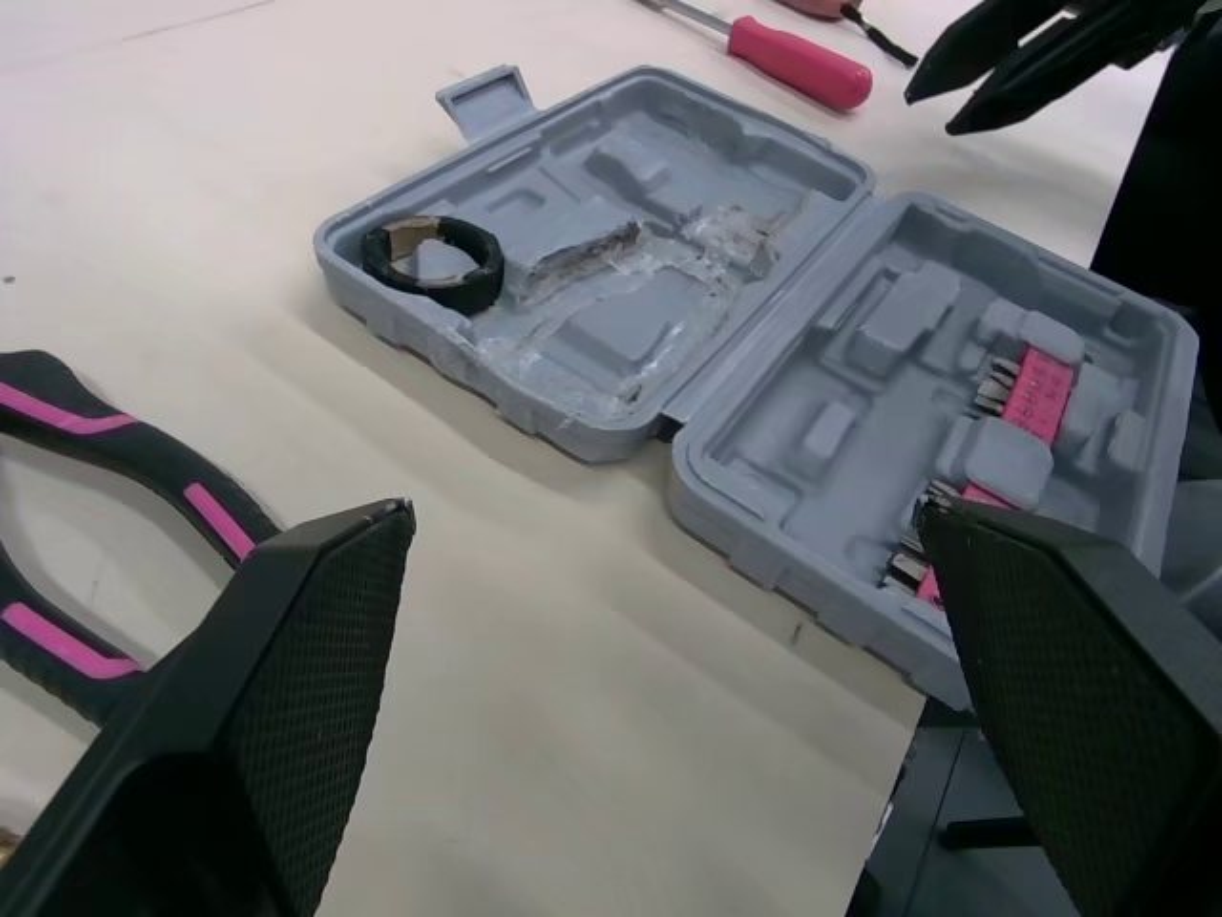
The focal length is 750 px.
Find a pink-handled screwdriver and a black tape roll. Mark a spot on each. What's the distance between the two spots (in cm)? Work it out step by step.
Pink-handled screwdriver: at (804, 65), depth: about 39.5 cm
Black tape roll: at (472, 291), depth: about 22.9 cm
Gap in the image plane: about 21.8 cm
Depth gap = 39.5 - 22.9 = 16.6 cm
Straight-line distance = sqrt(gap in the image plane^2 + depth gap^2) = sqrt(21.8^2 + 16.6^2) = 27.4 cm
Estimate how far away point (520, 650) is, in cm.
17.2
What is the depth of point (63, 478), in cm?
18.1
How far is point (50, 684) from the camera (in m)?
0.146
